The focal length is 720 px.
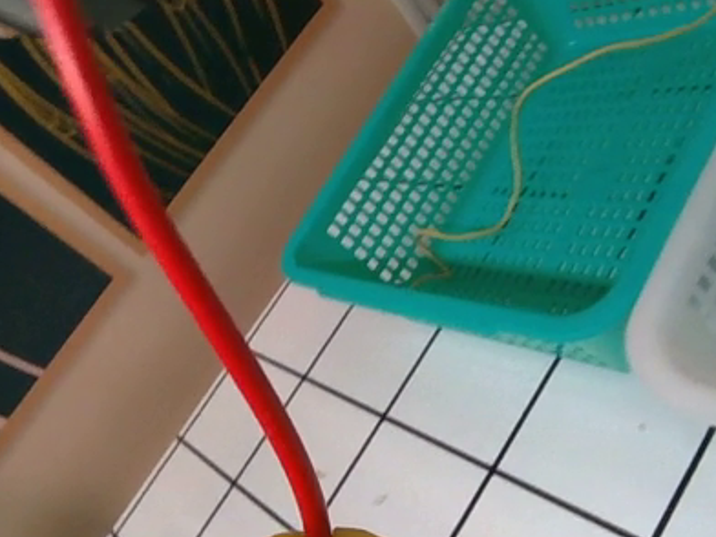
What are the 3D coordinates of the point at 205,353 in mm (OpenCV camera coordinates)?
(-155, 86, 721)

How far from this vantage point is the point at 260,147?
726 millimetres

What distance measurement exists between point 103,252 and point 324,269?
0.812ft

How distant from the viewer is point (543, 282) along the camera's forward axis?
48.6 cm

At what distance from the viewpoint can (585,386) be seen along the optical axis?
426 millimetres

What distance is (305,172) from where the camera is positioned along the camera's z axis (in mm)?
762

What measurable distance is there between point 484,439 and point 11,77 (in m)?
0.465

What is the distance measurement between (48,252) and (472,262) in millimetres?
362

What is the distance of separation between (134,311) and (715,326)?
0.505m

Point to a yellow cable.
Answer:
(581, 61)

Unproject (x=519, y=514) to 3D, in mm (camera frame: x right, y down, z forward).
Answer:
(89, 136, 400)

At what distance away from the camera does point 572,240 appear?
19.47 inches

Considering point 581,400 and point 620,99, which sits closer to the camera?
point 581,400

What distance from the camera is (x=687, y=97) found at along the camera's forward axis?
51.0 cm

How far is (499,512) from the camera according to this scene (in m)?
0.409

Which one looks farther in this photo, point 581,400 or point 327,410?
point 327,410

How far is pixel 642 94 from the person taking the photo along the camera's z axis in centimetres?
54.2

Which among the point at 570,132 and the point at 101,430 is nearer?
the point at 570,132
